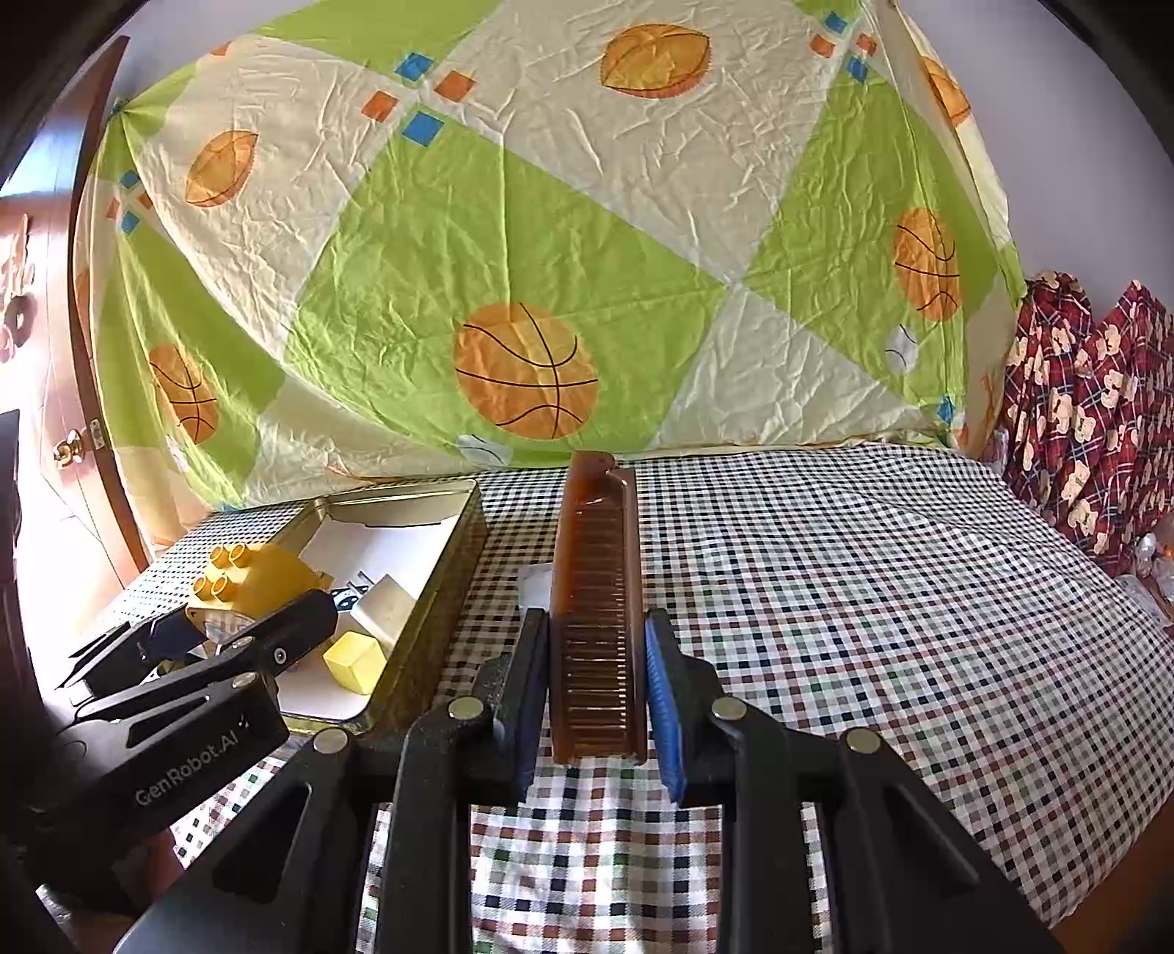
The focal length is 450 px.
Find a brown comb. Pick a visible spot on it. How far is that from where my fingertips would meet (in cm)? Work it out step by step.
Where the fingertips would meet: pixel (596, 629), depth ≈ 12.9 cm
Brown comb: pixel (596, 597), depth ≈ 11.8 cm
Forward = object depth − fingertip depth = 11.8 − 12.9 = -1.1 cm
Right of the fingertips ≈ 0.0 cm
Down from the fingertips ≈ -1.2 cm
Straight-line distance = √(forward² + right² + down²) = √((-1.1)² + 0.0² + (-1.2)²) = 1.6 cm
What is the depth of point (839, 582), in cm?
30.8
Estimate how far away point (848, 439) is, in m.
0.524
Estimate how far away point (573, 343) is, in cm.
46.5
